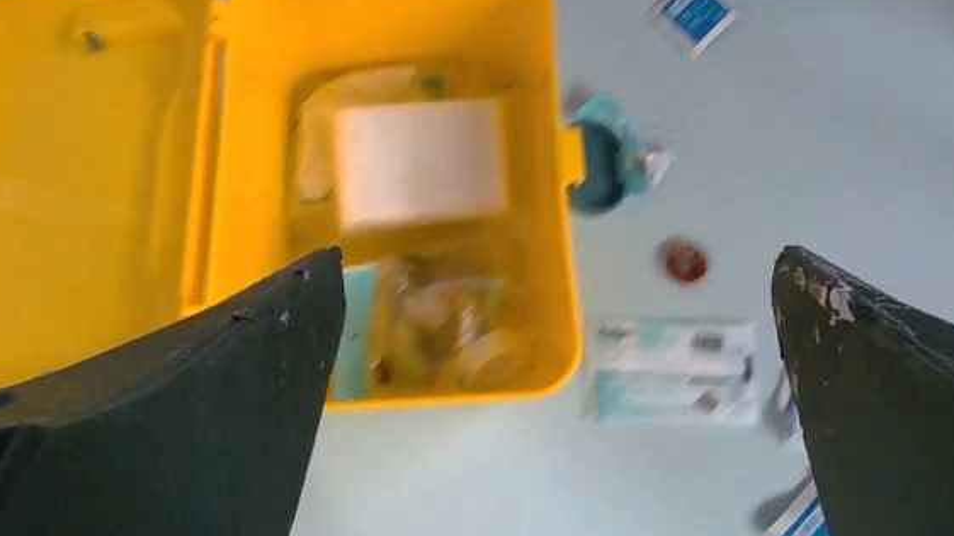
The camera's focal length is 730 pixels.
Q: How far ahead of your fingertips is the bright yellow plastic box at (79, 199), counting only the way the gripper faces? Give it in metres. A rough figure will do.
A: 0.13 metres ahead.
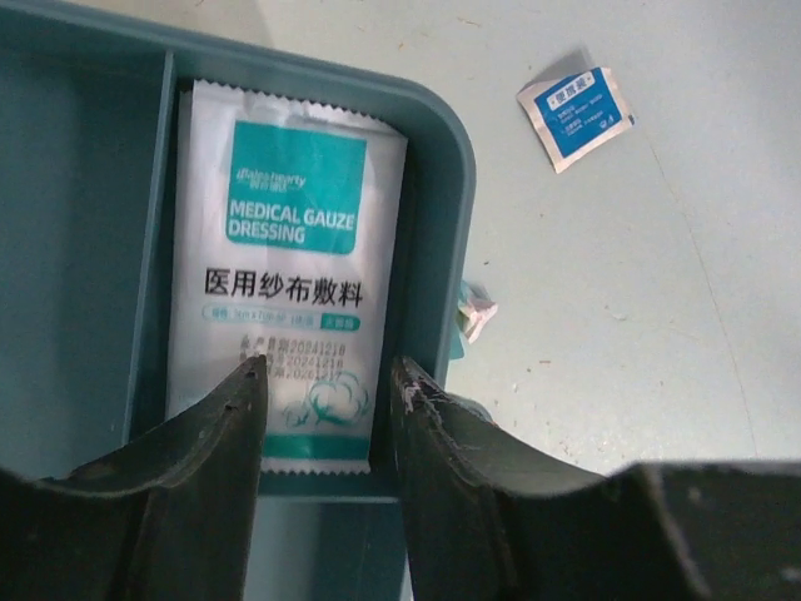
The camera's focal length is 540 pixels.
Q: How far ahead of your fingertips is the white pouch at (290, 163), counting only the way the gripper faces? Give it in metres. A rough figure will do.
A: 0.04 metres ahead.
